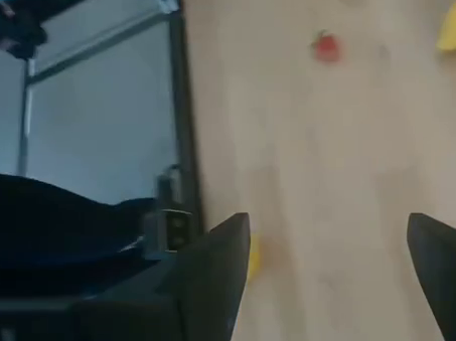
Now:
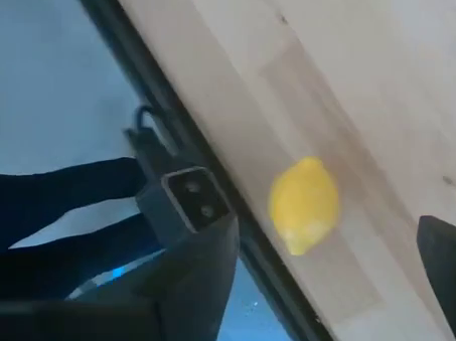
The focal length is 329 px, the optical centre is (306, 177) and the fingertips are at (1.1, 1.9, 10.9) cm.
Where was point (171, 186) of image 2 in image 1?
[166, 217]
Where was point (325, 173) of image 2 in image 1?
[256, 246]
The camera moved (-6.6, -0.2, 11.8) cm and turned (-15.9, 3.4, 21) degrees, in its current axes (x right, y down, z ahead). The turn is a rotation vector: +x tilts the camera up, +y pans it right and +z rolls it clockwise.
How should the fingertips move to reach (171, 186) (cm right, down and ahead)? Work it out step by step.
Match in image 1: (166, 217)
Lens distortion: small
Without the rotation = (166, 217) rotated by (15.9, -3.4, -21) degrees = (153, 179)
Shift in x = 153 - 171 = -18 px
Pixels from centre = 153 - 306 = -153 px
Depth = (focal length · move right - pixels from centre · move ahead) / shift = (329 · (-6.6) - (-153) · 11.8) / (-18) = (-2171.4 - (-1805.4)) / (-18) = -366 / (-18) = 20.3 cm
Right of the camera = (x - centre x) · depth / focal length = (171 - 306) · 20.3 / 329 = -8.3 cm
Down from the camera = (y - centre y) · depth / focal length = (186 - 177) · 20.3 / 329 = 0.6 cm
From the fingertips = (right, down, depth) - fingertips = (-8.3, 0.6, 20.3) - (1.1, 1.9, 10.9) = (-9.4, -1.3, 9.4) cm
Between the fingers? no
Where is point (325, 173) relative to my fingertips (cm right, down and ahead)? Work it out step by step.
Match in image 1: (256, 246)
Lens distortion: small
Without the rotation = (256, 246) rotated by (15.9, -3.4, -21) degrees = (249, 172)
Shift in x = 249 - 325 = -76 px
Pixels from centre = 249 - 306 = -57 px
Depth = (focal length · move right - pixels from centre · move ahead) / shift = (329 · (-6.6) - (-57) · 11.8) / (-76) = (-2171.4 - (-672.6)) / (-76) = -1498.8 / (-76) = 19.7 cm
Right of the camera = (x - centre x) · depth / focal length = (325 - 306) · 19.7 / 329 = 1.1 cm
Down from the camera = (y - centre y) · depth / focal length = (173 - 177) · 19.7 / 329 = -0.2 cm
From the fingertips = (right, down, depth) - fingertips = (1.1, -0.2, 19.7) - (1.1, 1.9, 10.9) = (0.0, -2.1, 8.8) cm
Between the fingers? no
